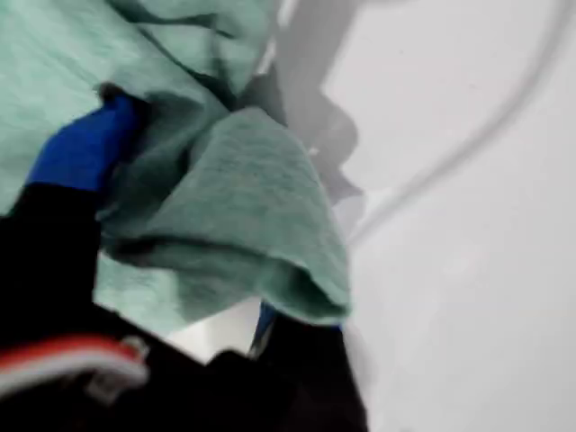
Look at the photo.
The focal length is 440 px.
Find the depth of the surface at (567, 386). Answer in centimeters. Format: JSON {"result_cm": 18.7}
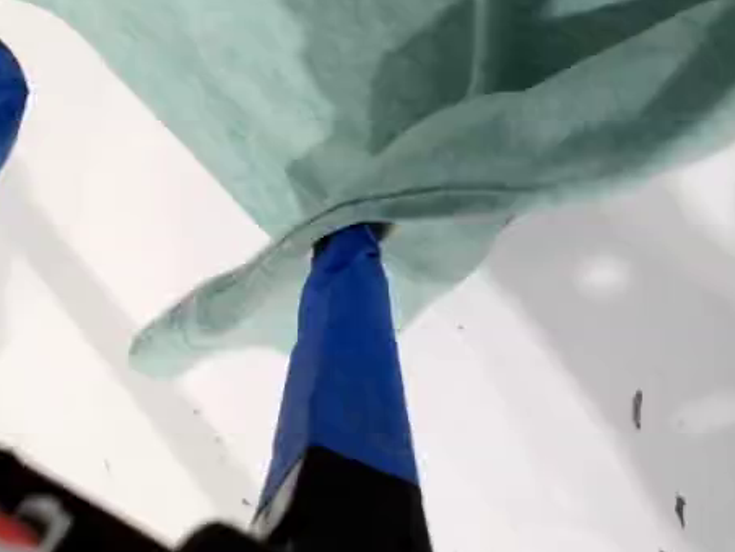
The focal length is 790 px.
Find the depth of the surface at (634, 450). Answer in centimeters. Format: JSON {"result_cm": 21.2}
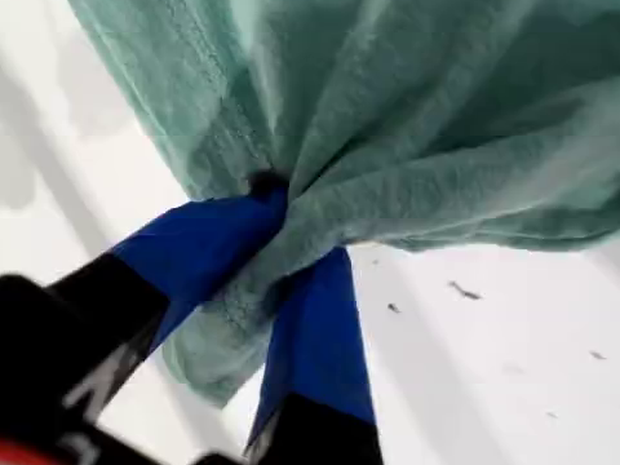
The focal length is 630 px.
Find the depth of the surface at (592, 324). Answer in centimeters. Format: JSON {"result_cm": 19.3}
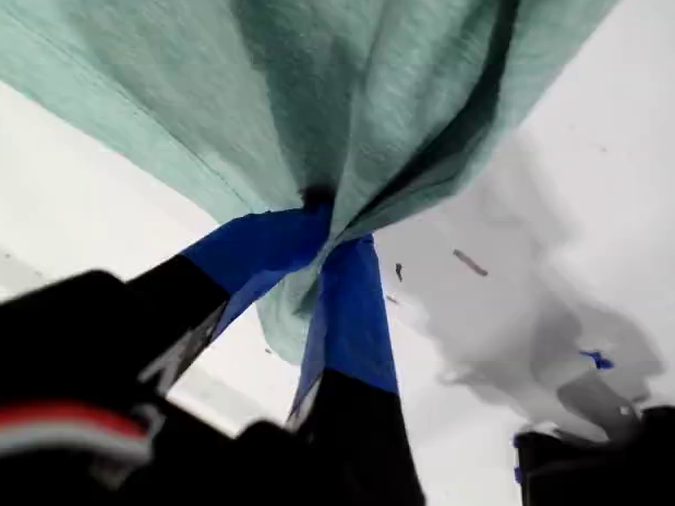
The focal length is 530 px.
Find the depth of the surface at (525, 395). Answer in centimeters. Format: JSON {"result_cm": 23.6}
